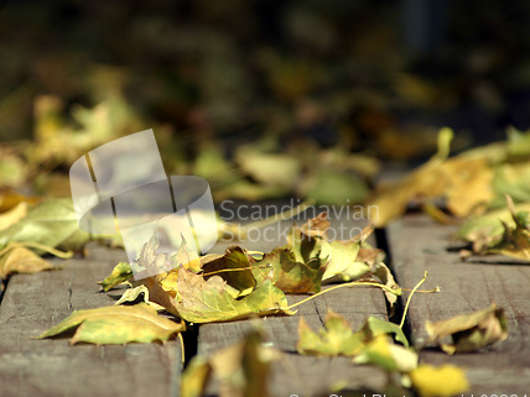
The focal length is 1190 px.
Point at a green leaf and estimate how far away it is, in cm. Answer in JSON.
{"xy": [222, 299], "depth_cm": 89.2}
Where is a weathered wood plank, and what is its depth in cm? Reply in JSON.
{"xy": [285, 335], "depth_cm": 88.1}
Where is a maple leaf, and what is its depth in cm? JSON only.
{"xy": [117, 325], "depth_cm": 86.5}
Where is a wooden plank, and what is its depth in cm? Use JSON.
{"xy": [65, 362], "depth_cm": 84.4}
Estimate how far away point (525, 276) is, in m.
0.999
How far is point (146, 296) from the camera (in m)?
0.926
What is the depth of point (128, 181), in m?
1.230
